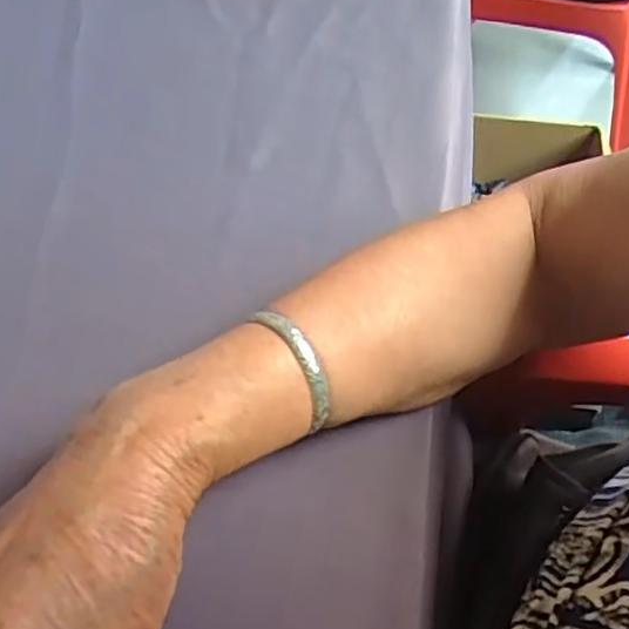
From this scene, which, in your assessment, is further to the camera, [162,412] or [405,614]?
[405,614]

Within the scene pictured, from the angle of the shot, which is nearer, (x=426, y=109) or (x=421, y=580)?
(x=421, y=580)

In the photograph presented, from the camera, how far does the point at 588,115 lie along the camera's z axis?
1418 mm

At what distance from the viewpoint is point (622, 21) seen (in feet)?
2.917

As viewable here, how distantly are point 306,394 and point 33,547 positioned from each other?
0.104m

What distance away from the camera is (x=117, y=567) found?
0.241 meters

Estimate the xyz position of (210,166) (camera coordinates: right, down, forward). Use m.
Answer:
(-0.061, -0.089, 0.450)

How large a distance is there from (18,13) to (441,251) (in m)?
0.378

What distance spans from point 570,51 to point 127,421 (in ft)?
4.254

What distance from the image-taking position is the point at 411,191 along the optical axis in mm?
439

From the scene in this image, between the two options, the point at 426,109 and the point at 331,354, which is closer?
the point at 331,354

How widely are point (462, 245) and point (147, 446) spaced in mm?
156

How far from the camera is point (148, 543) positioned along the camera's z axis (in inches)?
9.70

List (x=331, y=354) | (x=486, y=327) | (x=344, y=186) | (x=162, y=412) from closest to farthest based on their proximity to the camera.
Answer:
(x=162, y=412)
(x=331, y=354)
(x=486, y=327)
(x=344, y=186)

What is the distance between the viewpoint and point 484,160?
0.998 meters

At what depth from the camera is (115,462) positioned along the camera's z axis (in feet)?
0.829

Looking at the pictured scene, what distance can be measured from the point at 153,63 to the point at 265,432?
0.311 m

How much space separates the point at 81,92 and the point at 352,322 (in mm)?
296

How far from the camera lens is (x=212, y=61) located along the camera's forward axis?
495mm

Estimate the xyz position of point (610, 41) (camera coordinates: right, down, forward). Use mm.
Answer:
(396, -365, 942)

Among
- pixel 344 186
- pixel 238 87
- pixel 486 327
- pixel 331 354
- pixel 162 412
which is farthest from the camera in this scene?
pixel 238 87

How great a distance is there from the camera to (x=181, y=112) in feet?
1.538

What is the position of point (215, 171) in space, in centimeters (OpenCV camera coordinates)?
(-5.8, -8.5, 44.7)
